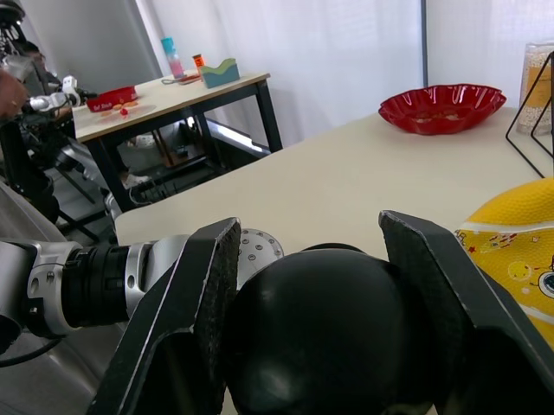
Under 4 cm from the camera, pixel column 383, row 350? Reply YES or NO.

NO.

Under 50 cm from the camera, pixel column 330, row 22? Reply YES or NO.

NO.

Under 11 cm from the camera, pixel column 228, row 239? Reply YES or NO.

YES.

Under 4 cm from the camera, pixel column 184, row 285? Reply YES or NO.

NO.

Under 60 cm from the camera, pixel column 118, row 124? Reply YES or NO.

NO.

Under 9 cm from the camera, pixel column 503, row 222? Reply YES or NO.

NO.

